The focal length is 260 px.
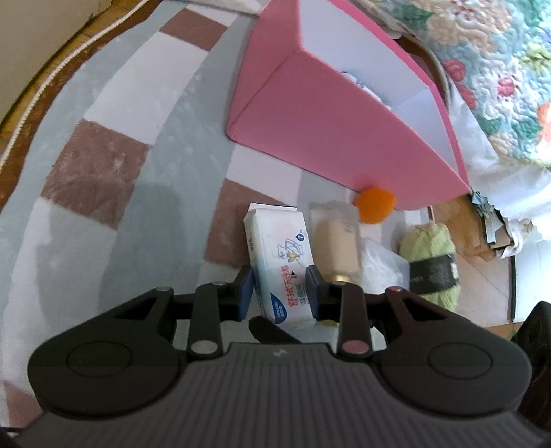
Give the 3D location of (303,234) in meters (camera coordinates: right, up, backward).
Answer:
(0.017, -0.015, -0.169)

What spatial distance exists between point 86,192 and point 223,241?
0.347 ft

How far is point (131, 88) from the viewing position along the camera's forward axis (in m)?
0.171

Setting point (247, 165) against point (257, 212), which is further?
point (247, 165)

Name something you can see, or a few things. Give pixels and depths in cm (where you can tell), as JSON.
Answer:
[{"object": "beige tube", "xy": [339, 244], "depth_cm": 20.6}, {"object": "green yarn ball", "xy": [430, 258], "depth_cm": 25.6}, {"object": "pink box", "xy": [330, 131], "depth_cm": 19.0}, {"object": "wipes pack", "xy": [278, 255], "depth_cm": 15.4}, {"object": "clear plastic case", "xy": [382, 265]}, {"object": "orange sponge", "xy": [375, 203], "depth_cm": 25.2}]

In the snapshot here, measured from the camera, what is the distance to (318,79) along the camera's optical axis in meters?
0.143

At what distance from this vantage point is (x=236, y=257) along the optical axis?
18.6 centimetres

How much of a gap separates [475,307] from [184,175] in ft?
2.381

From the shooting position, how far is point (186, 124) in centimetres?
19.2

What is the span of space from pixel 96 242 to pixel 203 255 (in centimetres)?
7.5

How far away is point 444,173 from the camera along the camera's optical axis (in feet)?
0.744

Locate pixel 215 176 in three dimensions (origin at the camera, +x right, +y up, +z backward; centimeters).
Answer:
(-4.9, 2.8, -19.5)

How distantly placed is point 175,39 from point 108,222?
198mm

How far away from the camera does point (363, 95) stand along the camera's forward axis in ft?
0.493

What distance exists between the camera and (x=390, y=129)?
178 mm

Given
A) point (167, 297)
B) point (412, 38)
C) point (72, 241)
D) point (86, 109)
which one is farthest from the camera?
point (412, 38)

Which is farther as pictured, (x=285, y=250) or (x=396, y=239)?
(x=396, y=239)

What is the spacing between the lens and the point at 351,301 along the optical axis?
3.36 inches
